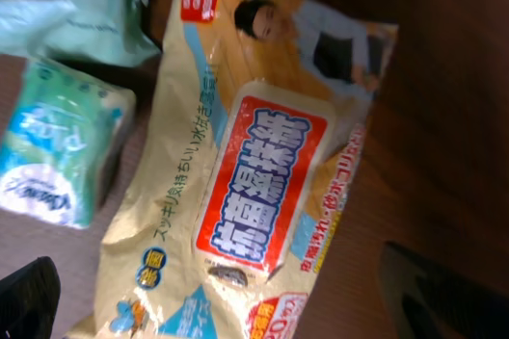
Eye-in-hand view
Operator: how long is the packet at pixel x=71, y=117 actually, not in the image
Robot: 7.1 cm.
